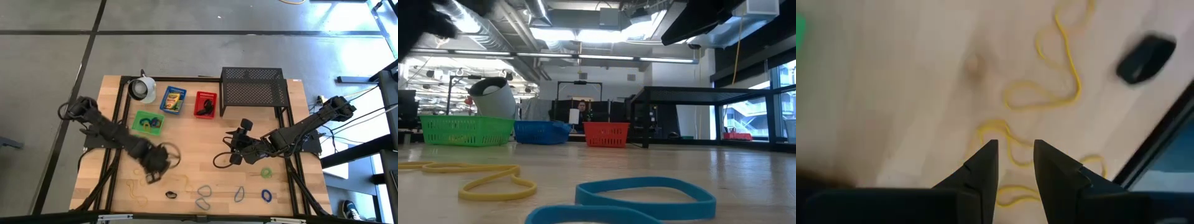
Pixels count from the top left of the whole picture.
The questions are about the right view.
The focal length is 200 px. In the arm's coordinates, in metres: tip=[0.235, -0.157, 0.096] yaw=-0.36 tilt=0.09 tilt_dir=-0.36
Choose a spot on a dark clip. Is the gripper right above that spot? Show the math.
Dark clip: pixel (1145, 57)
Going straight down, the gripper lands at: (997, 98)
Offset right in the image ≈ 0.138 m
Offset up in the image ≈ 0.040 m
Image right, in the arm's axes = (cos(yaw), sin(yaw)) = (cos(-0.36), sin(-0.36)) = (0.936, -0.352)
Image up, in the arm's axes = (-sin(yaw), cos(yaw)) = (0.352, 0.936)
Move = offset right * image right + offset up * image up = 0.138 * (0.936, -0.352) + 0.040 * (0.352, 0.936) = (0.143, -0.011) m
Goal = tip + move = (0.235, -0.157) + (0.143, -0.011) = (0.378, -0.168) m
Distance to move = sqrt(0.143^2 + (-0.011)^2) = 0.143 m
Lined up (within 0.02 m)? 0.143 >= 0.02, so no
